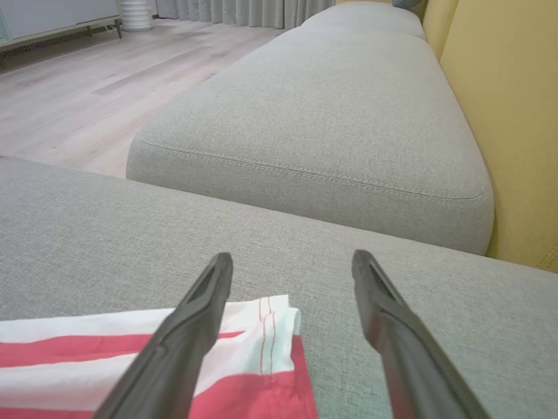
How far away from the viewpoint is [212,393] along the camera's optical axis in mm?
121

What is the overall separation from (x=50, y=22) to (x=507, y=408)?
114.33 inches

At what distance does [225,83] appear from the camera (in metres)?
0.589

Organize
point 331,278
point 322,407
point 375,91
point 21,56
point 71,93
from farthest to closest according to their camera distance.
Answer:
point 21,56 → point 71,93 → point 375,91 → point 331,278 → point 322,407

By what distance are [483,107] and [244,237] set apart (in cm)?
56.7

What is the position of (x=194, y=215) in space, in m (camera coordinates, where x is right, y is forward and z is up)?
(-0.073, 0.263, -0.005)

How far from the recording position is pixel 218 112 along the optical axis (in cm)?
48.6

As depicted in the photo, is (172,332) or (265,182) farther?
(265,182)

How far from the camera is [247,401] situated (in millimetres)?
119

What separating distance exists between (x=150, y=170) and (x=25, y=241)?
0.249 m

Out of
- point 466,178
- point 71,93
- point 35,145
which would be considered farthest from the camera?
point 71,93

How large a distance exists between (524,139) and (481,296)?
31.9 centimetres

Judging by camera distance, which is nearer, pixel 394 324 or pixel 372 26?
pixel 394 324

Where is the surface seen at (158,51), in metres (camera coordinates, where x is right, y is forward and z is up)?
(-0.897, 2.357, 1.175)

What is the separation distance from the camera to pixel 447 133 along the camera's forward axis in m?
0.477

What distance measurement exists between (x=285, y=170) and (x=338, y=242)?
18.7 cm

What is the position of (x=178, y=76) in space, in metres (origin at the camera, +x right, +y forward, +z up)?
(-0.600, 1.888, 0.797)

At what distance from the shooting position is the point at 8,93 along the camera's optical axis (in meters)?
1.608

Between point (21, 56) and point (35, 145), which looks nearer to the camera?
point (35, 145)

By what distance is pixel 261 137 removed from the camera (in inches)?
17.32

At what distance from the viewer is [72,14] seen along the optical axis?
7.338 ft

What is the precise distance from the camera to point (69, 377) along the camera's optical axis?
0.123m

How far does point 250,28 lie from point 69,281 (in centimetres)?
367.1
